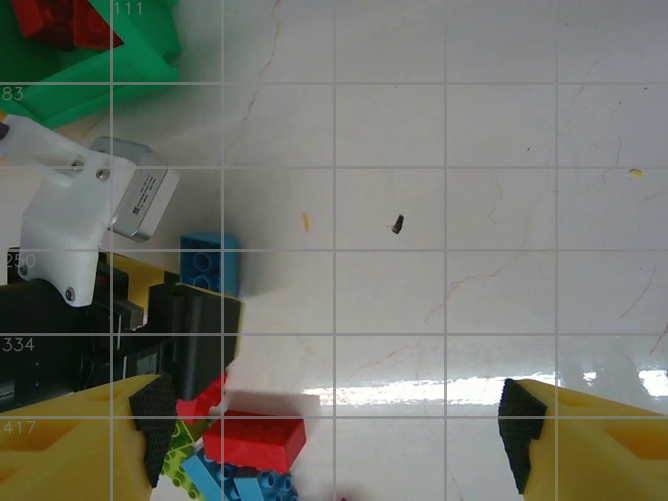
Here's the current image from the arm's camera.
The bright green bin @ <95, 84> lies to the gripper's left.
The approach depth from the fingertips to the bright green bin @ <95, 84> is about 19.2cm.
